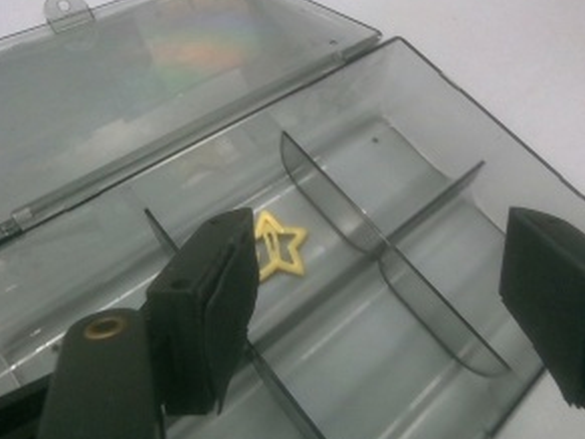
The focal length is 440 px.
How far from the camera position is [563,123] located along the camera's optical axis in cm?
22.3

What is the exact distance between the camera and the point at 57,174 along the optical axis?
182 millimetres

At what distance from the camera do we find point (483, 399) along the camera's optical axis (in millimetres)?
155

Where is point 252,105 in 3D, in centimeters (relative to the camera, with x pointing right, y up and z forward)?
(-1.4, 4.0, 15.4)

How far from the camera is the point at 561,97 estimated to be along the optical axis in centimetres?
23.3

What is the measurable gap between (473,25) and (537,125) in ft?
0.260

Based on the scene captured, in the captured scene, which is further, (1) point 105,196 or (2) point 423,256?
(2) point 423,256

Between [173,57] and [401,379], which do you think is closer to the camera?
[401,379]

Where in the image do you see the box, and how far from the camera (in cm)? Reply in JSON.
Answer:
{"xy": [475, 121], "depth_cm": 16.6}

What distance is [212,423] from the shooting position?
0.474 ft

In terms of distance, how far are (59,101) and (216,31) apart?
0.082 metres

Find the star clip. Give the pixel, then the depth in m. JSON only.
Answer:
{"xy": [282, 246], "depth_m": 0.174}

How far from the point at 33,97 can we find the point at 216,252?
163 mm

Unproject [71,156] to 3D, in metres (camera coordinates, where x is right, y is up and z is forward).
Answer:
(-0.089, 0.026, 0.186)

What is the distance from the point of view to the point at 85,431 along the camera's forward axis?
0.168 feet

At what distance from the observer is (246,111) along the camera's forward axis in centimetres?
15.3

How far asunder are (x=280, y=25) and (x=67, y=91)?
110 mm

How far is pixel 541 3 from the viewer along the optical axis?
0.273 meters
